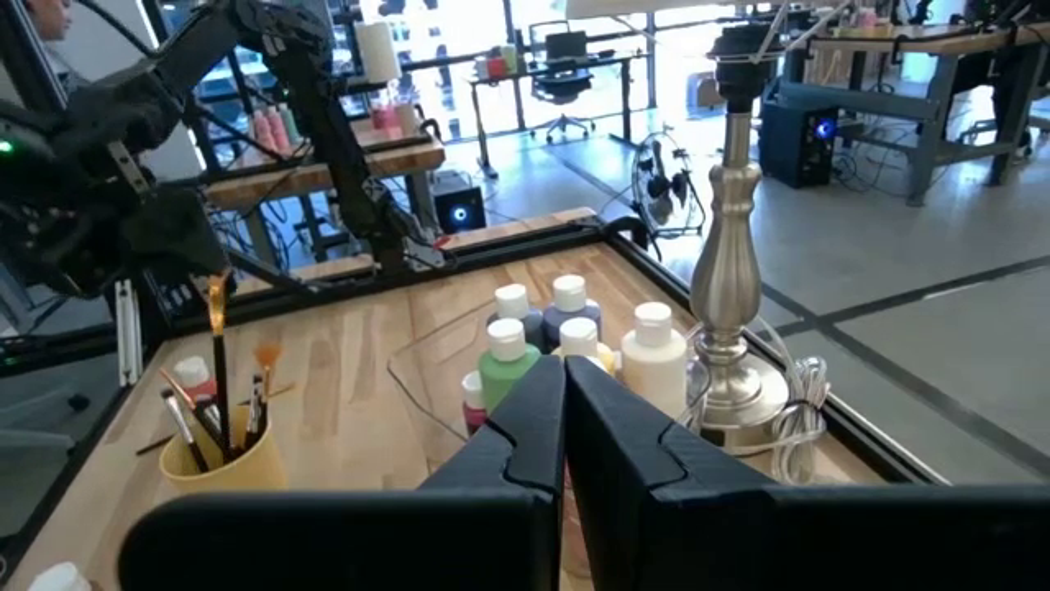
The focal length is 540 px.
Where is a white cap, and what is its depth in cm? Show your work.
Location: (509, 350)
Edges: (506, 319), (506, 360)
Size in the image = 360 - 319 = 41 px
Actual size ≈ 3.1 cm
Depth = focal length × actual size / size in the image = 540 × 3.1 / 41 = 40.8 cm
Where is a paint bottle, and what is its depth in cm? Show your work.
Location: (570, 306)
Edges: (543, 315), (598, 303)
Size in the image = √((598 - 543)² + (315 - 303)²) = 56 px
Actual size ≈ 4.9 cm
Depth = focal length × actual size / size in the image = 540 × 4.9 / 56 = 47.2 cm
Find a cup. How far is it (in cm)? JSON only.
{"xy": [253, 473], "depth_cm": 40.9}
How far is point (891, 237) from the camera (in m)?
2.61
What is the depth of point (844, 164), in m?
3.35
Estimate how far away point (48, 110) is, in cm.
64.2
